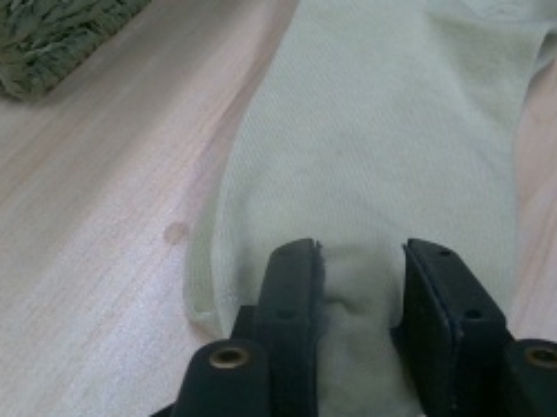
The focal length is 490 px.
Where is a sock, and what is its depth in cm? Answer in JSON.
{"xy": [370, 163], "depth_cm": 12.2}
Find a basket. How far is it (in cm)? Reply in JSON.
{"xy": [14, 32], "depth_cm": 10.9}
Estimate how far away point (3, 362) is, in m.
0.098
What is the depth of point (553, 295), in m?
0.134
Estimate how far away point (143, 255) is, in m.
0.114
